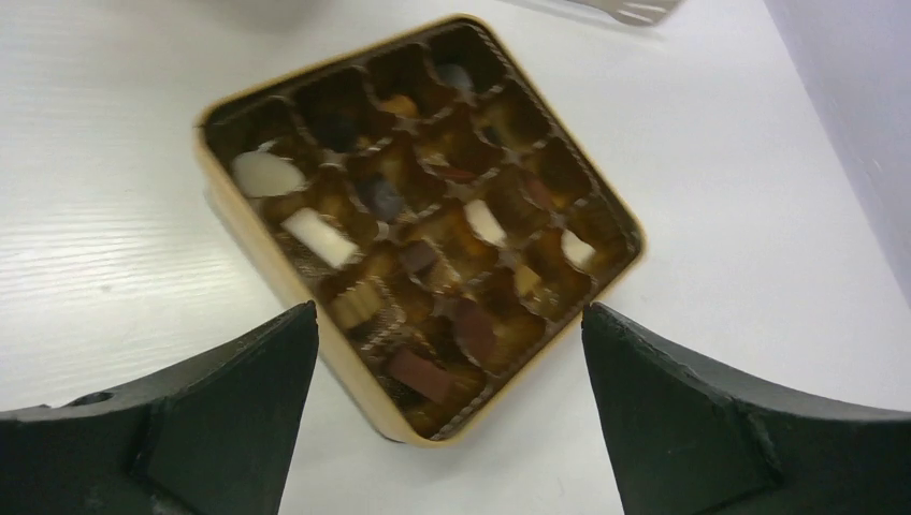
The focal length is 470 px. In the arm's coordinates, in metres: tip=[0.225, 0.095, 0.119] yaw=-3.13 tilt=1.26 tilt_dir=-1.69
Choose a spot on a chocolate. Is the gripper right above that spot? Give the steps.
Chocolate: pixel (413, 370)
Spot straight below the gripper: (384, 347)
Gap right in the picture: about 0.012 m
Gap up in the picture: about -0.011 m
Picture right, in the arm's axes = (cos(yaw), sin(yaw)) = (cos(-3.13), sin(-3.13)) = (-1.000, -0.012)
Picture up, in the arm's axes = (-sin(yaw), cos(yaw)) = (0.012, -1.000)
Move = gap right * picture right + gap up * picture up = 0.012 * (-1.000, -0.012) + (-0.011) * (0.012, -1.000) = (-0.012, 0.011) m
New position = tip + move = (0.225, 0.095) + (-0.012, 0.011) = (0.213, 0.106) m
Length of the move = sqrt((-0.012)^2 + 0.011^2) = 0.016 m
Lined up (within 0.02 m)? 0.016 < 0.02, so yes
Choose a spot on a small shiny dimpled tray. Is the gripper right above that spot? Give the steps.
Small shiny dimpled tray: pixel (419, 208)
Spot straight below the gripper: (384, 347)
Gap right in the picture: about 0.012 m
Gap up in the picture: about 0.071 m
Picture right, in the arm's axes = (cos(yaw), sin(yaw)) = (cos(-3.13), sin(-3.13)) = (-1.000, -0.012)
Picture up, in the arm's axes = (-sin(yaw), cos(yaw)) = (0.012, -1.000)
Move = gap right * picture right + gap up * picture up = 0.012 * (-1.000, -0.012) + 0.071 * (0.012, -1.000) = (-0.011, -0.071) m
New position = tip + move = (0.225, 0.095) + (-0.011, -0.071) = (0.214, 0.024) m
Length of the move = sqrt((-0.011)^2 + (-0.071)^2) = 0.072 m
Lined up (within 0.02 m)? 0.072 >= 0.02, so no
